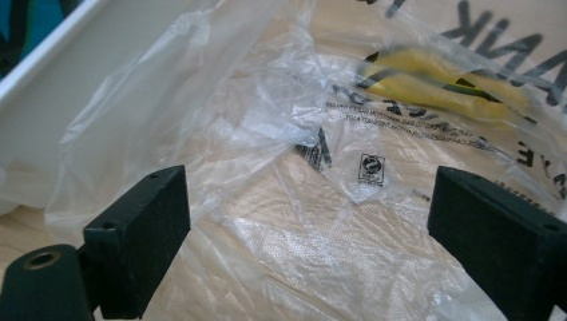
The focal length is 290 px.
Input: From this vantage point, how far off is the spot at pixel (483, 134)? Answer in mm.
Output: 179 millimetres
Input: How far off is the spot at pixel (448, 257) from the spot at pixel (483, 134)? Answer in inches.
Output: 3 inches
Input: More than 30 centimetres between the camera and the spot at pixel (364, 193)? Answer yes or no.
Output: No
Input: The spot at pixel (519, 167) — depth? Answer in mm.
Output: 170 millimetres
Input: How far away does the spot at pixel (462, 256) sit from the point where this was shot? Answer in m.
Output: 0.08 metres
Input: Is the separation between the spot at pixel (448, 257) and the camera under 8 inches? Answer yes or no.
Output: Yes
